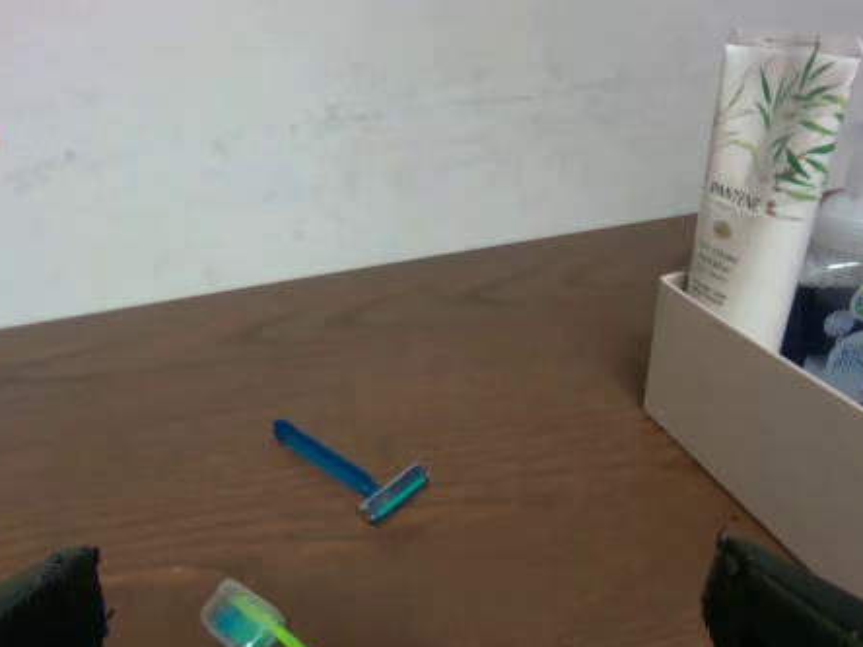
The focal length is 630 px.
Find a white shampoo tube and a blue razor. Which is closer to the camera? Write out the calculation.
White shampoo tube: at (790, 70), depth ≈ 26.0 cm
Blue razor: at (389, 496), depth ≈ 33.7 cm
Compare the depths: 26.0 < 33.7
Closer: white shampoo tube
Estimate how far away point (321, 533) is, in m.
0.332
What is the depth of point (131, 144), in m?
0.525
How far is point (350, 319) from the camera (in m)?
0.532
